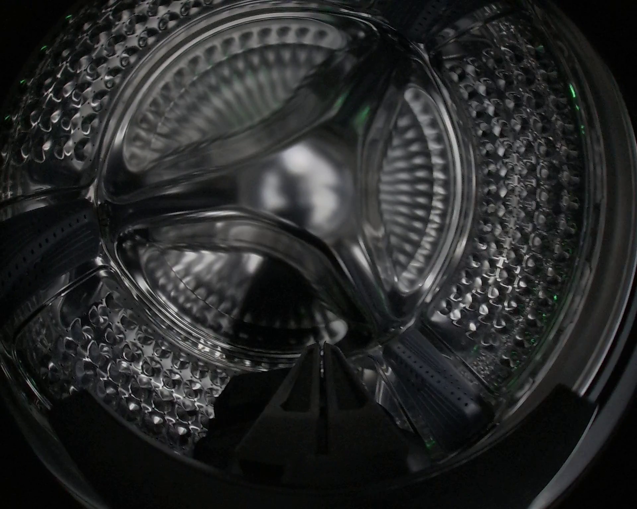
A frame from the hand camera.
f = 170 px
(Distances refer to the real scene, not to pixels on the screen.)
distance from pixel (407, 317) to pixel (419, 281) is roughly 6.1 centimetres
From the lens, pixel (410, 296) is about 24.8 centimetres away.
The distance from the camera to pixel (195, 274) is 13.0 centimetres.
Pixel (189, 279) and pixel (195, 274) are 0.8 centimetres apart.
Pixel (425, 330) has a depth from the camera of 22.1 centimetres.
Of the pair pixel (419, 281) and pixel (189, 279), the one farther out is pixel (419, 281).
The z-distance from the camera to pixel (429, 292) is 24.6 centimetres.
